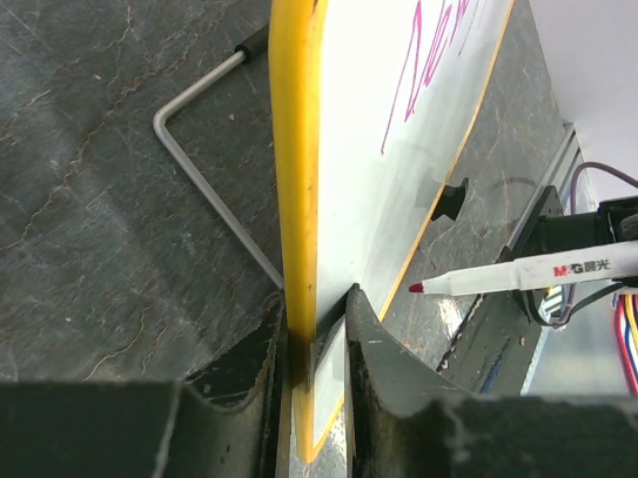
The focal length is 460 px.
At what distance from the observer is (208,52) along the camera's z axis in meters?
0.218

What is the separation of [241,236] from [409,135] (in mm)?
105

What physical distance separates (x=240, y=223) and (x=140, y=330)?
67mm

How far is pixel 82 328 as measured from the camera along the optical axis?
16.3 cm

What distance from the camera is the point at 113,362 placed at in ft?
0.556

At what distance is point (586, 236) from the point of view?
1.489 feet

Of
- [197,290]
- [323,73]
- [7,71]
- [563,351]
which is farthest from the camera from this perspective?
[563,351]

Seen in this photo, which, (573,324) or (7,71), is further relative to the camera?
(573,324)

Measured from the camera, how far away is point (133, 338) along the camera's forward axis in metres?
0.176

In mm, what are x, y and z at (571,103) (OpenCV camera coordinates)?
(382, -204, 686)

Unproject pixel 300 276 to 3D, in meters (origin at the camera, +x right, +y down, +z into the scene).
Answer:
(-0.004, 0.007, 0.092)

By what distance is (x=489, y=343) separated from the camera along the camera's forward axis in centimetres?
39.8

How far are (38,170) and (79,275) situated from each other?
3.9cm

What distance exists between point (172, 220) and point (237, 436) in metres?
0.157

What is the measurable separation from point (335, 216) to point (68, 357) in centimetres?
11.9

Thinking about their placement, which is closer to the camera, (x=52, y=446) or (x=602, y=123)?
(x=52, y=446)

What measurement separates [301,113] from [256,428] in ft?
0.141

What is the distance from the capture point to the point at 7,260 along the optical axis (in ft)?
0.490

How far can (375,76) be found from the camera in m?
0.088

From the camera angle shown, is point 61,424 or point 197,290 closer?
point 61,424

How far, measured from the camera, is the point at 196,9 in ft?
0.708

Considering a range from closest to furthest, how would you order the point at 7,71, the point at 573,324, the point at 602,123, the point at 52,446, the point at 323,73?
the point at 52,446 → the point at 323,73 → the point at 7,71 → the point at 573,324 → the point at 602,123

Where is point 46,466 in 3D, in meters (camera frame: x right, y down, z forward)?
(-0.018, 0.015, 0.031)
